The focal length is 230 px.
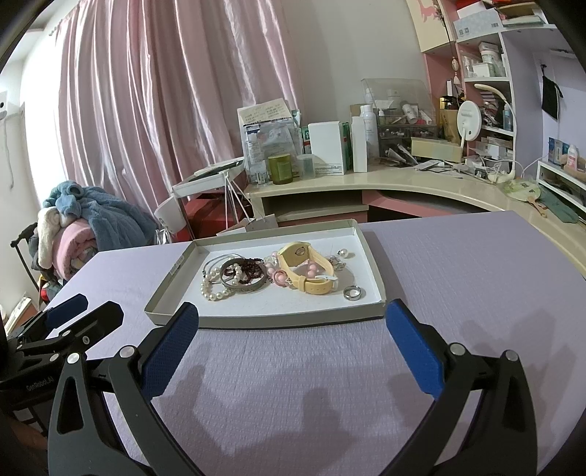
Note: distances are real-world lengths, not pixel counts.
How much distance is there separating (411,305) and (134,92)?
4.423 ft

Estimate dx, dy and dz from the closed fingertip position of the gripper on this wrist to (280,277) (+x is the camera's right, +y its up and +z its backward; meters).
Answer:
(-0.016, -0.014, -0.161)

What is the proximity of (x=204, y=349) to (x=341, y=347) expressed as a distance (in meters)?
0.15

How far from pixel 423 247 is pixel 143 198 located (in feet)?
4.27

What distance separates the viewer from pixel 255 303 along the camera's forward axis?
27.0 cm

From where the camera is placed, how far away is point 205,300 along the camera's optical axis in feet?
0.94

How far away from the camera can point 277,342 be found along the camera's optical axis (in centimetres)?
21.5

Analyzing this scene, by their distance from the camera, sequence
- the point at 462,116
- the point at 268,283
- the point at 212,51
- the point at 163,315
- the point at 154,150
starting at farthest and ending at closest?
1. the point at 154,150
2. the point at 212,51
3. the point at 462,116
4. the point at 268,283
5. the point at 163,315

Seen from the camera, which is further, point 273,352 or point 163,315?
point 163,315

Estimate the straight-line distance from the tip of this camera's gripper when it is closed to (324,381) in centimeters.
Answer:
10.2

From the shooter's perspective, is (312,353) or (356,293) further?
(356,293)

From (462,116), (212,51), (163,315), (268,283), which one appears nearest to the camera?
(163,315)

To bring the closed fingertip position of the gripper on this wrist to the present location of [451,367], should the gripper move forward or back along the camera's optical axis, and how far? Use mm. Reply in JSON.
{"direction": "back", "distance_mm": 78}

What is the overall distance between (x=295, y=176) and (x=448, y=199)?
20.41 inches

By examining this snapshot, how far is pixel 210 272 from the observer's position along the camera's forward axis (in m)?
0.33

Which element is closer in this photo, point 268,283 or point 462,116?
point 268,283

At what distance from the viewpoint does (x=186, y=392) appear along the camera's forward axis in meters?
0.17

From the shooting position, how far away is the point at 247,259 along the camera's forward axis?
0.34m

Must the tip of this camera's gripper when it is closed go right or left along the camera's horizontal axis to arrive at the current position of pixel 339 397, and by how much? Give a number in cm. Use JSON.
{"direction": "right", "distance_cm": 3.8}

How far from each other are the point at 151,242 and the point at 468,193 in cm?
143.8

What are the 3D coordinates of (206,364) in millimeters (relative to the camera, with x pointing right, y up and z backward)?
(-90, -132, -197)

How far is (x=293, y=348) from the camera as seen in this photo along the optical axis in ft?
0.68

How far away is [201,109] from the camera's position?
0.84 metres

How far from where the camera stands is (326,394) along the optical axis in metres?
0.16

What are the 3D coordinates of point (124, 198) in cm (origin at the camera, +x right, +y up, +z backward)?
(-102.2, 24.1, -108.1)

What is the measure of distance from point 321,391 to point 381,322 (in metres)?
0.10

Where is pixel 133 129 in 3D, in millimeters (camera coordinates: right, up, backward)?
(-830, 567, -861)
